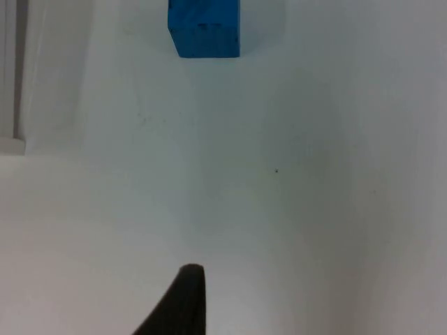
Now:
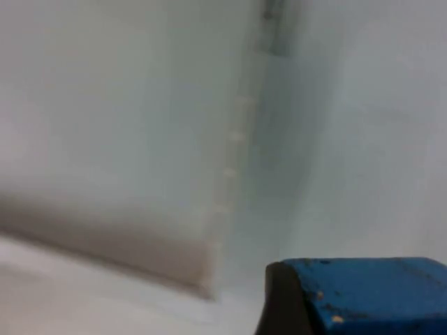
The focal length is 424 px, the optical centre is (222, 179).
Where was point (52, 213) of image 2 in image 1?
out of view
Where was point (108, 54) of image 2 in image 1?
out of view
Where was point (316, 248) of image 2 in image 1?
[95, 102]
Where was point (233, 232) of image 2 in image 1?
[27, 110]
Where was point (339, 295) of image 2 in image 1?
on the gripper
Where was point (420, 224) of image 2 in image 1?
[173, 58]
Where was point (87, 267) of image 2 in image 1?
out of view
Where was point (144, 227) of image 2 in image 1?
out of view
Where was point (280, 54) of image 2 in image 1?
out of view
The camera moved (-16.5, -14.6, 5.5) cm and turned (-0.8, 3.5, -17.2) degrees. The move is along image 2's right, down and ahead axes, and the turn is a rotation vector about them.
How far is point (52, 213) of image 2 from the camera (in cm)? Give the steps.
Match in image 1: out of view, so can't triangulate
Depth by eye ≈ 28.5 cm
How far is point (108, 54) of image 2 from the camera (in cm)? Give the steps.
Match in image 1: out of view, so can't triangulate
Depth by eye ≈ 30.3 cm
